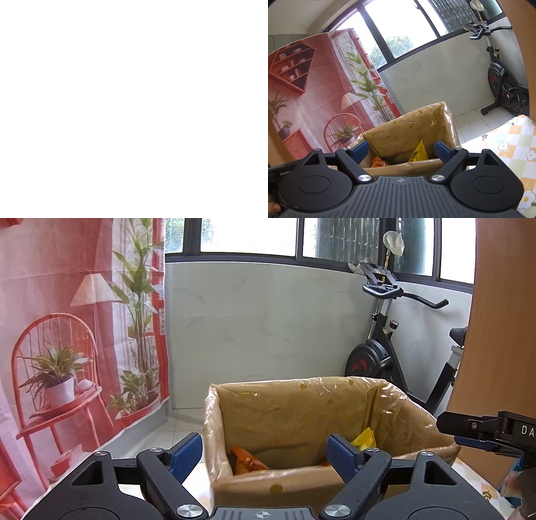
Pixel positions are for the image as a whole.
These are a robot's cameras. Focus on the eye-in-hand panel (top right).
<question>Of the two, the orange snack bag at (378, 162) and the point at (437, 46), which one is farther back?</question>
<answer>The point at (437, 46).</answer>
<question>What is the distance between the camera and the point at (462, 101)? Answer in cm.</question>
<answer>About 145.4 centimetres.</answer>
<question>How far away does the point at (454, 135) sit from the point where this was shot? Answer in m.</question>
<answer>About 0.158 metres.</answer>
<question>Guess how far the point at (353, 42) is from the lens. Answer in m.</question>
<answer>About 1.189 metres.</answer>
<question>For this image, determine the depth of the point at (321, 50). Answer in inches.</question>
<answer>About 36.1 inches.</answer>
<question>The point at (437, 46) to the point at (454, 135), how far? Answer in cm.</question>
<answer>About 142.4 centimetres.</answer>
